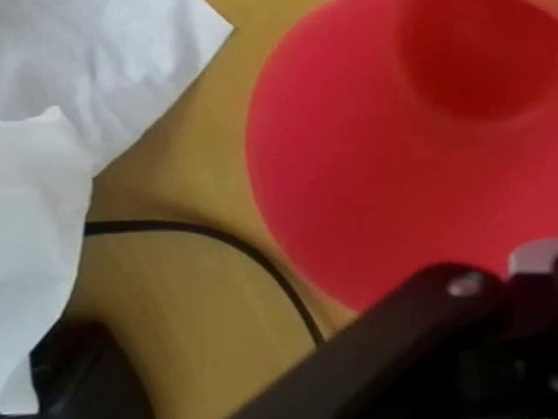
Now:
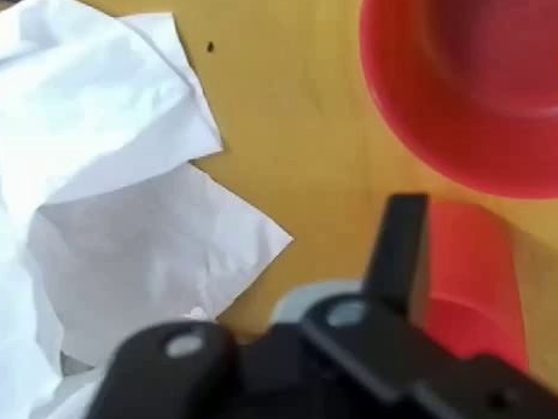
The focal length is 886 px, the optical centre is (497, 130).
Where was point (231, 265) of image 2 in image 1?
[133, 71]
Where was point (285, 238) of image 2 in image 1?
[221, 28]
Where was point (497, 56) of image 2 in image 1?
out of view
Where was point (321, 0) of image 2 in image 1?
out of view
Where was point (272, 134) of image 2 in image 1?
out of view
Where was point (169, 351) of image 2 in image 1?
on the gripper
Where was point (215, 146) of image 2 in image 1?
out of view
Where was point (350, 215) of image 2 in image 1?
out of view
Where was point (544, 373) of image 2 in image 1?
out of view
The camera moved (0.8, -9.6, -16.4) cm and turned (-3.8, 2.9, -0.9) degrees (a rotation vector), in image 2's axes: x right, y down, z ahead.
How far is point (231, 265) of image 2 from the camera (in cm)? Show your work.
Match in image 1: (133, 71)
Lens distortion: small
With the camera's turn undone = (133, 71) rotated by (3.8, -2.9, 0.9) degrees = (78, 3)
Disparity in y = 3 − 265 = -262 px
Pixels from centre = 3 − 130 = -127 px
Depth = (focal length × move down − pixels from centre × move ahead) ÷ disparity = (886 × (-9.6) − (-127) × (-16.4)) ÷ (-262) = (-8505.6 − 2082.8) ÷ (-262) = -10588.4 ÷ (-262) = 40.4 cm
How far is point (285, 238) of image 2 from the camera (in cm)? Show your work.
Match in image 1: (221, 28)
Lens distortion: small
With the camera's turn undone = (221, 28) rotated by (3.8, -2.9, 0.9) degrees = (170, -39)
Disparity in y = -39 − 238 = -277 px
Pixels from centre = -39 − 130 = -169 px
Depth = (focal length × move down − pixels from centre × move ahead) ÷ disparity = (886 × (-9.6) − (-169) × (-16.4)) ÷ (-277) = (-8505.6 − 2771.6) ÷ (-277) = -11277.2 ÷ (-277) = 40.7 cm
